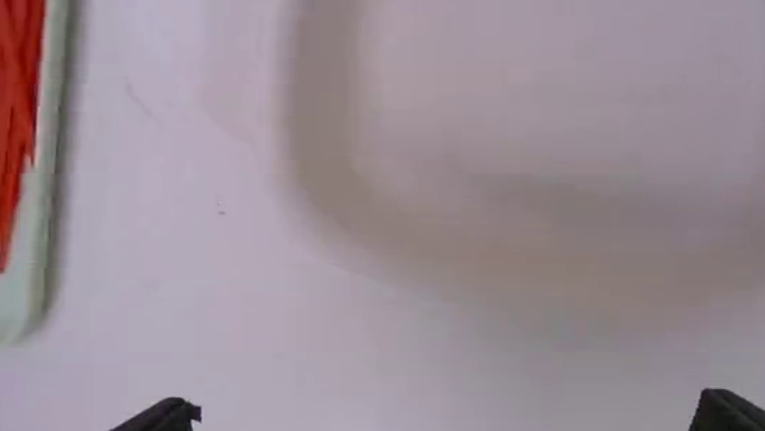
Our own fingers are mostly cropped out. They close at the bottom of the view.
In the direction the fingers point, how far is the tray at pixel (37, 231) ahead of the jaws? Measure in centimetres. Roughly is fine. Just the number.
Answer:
15
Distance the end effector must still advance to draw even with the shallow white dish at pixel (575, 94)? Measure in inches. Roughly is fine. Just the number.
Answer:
5
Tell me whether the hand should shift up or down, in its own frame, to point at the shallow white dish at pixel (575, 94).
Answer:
up
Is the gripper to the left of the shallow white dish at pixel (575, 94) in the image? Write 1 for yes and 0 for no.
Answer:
1
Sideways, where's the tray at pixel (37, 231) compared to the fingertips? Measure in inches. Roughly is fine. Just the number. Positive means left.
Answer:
+7
